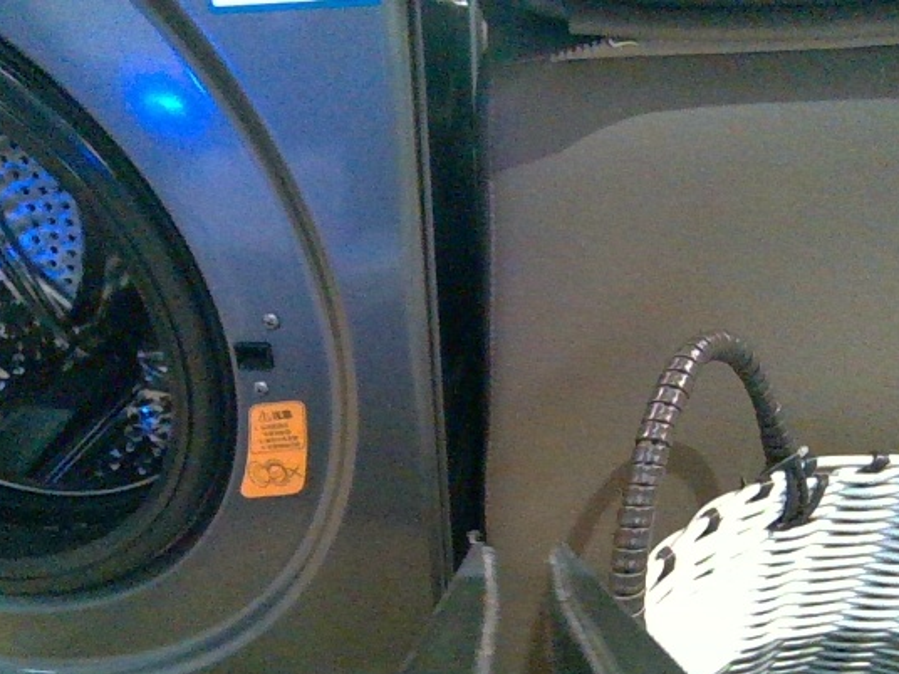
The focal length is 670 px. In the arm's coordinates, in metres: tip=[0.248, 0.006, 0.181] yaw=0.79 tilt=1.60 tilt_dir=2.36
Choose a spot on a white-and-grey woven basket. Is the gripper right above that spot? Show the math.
White-and-grey woven basket: pixel (849, 606)
Going straight down, the gripper lands at: (500, 560)
Error right in the image ≈ 0.197 m
Error up in the image ≈ 0.183 m, after correcting for the viewing angle (in raw pixels, the point is below the landing spot)
Image right, in the arm's axes = (cos(yaw), sin(yaw)) = (cos(0.79), sin(0.79)) = (0.704, 0.710)
Image up, in the arm's axes = (-sin(yaw), cos(yaw)) = (-0.710, 0.704)
Move = error right × image right + error up × image up = 0.197 × (0.704, 0.710) + 0.183 × (-0.710, 0.704) = (0.009, 0.269) m
Target = tip + move = (0.248, 0.006) + (0.009, 0.269) = (0.257, 0.275) m
Distance to move = √(0.009² + 0.269²) = 0.269 m
Lined up (within 0.02 m)? 0.269 ≥ 0.02, so no
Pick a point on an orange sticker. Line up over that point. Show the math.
Orange sticker: pixel (275, 446)
Going straight down, the gripper lands at: (500, 560)
Error right in the image ≈ -0.104 m
Error up in the image ≈ 0.224 m
Image right, in the arm's axes = (cos(yaw), sin(yaw)) = (cos(0.79), sin(0.79)) = (0.704, 0.710)
Image up, in the arm's axes = (-sin(yaw), cos(yaw)) = (-0.710, 0.704)
Move = error right × image right + error up × image up = -0.104 × (0.704, 0.710) + 0.224 × (-0.710, 0.704) = (-0.232, 0.084) m
Target = tip + move = (0.248, 0.006) + (-0.232, 0.084) = (0.016, 0.090) m
Distance to move = √((-0.232)² + 0.084²) = 0.247 m
Lined up to begin with (within 0.02 m)? 0.247 ≥ 0.02, so no
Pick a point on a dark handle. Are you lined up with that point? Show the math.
Dark handle: pixel (668, 393)
Going straight down, the gripper lands at: (500, 560)
Error right in the image ≈ 0.061 m
Error up in the image ≈ 0.114 m
Image right, in the arm's axes = (cos(yaw), sin(yaw)) = (cos(0.79), sin(0.79)) = (0.704, 0.710)
Image up, in the arm's axes = (-sin(yaw), cos(yaw)) = (-0.710, 0.704)
Move = error right × image right + error up × image up = 0.061 × (0.704, 0.710) + 0.114 × (-0.710, 0.704) = (-0.038, 0.124) m
Target = tip + move = (0.248, 0.006) + (-0.038, 0.124) = (0.210, 0.130) m
Distance to move = √((-0.038)² + 0.124²) = 0.130 m
Lined up (within 0.02 m)? 0.130 ≥ 0.02, so no
